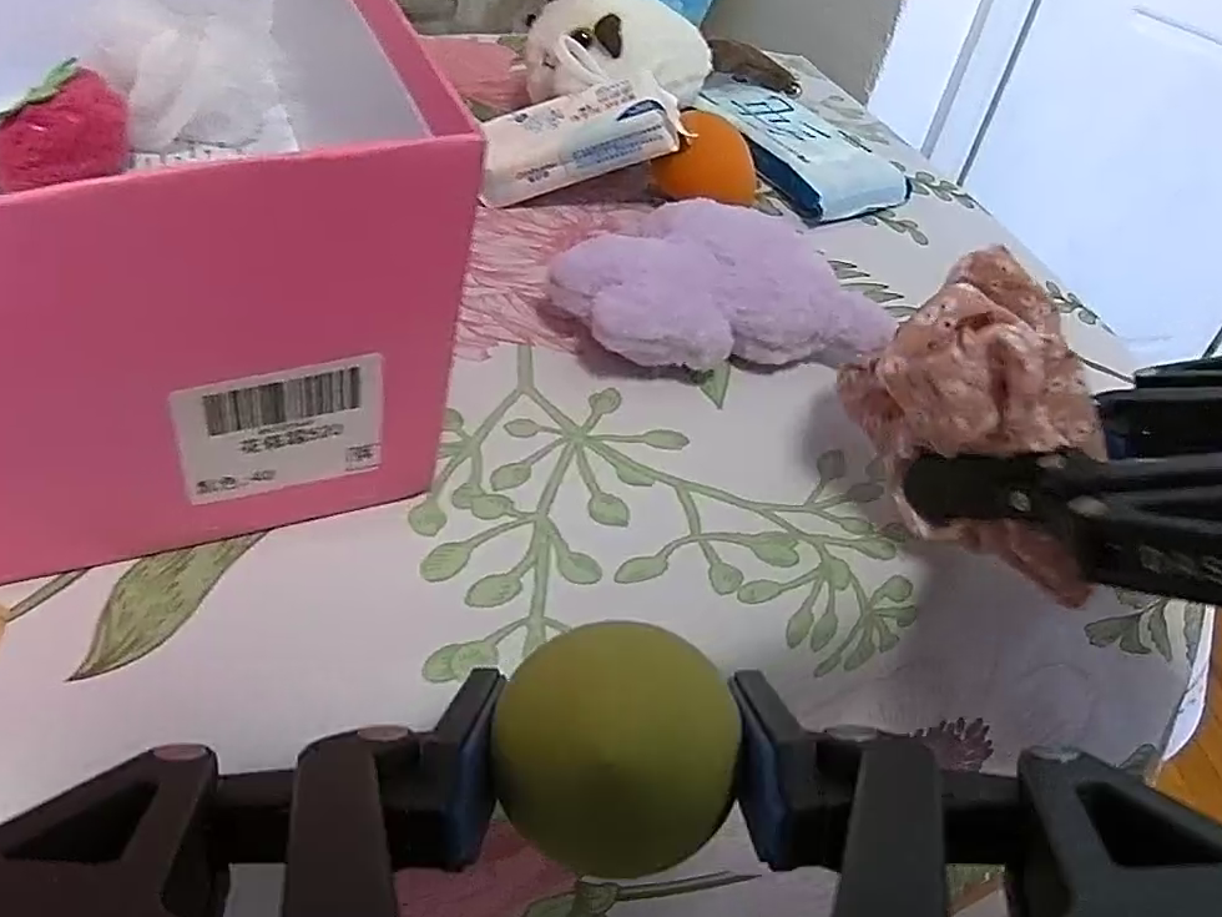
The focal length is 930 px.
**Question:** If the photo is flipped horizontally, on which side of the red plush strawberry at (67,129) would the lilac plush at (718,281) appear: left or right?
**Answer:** left

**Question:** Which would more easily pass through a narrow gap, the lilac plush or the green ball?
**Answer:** the green ball

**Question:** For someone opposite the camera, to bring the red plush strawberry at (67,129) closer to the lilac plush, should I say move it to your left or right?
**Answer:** left

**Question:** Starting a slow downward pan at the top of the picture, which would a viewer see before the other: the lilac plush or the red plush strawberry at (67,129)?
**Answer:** the red plush strawberry

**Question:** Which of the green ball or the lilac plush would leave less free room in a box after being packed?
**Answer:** the lilac plush

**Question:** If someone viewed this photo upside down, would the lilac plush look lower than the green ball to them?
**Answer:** yes

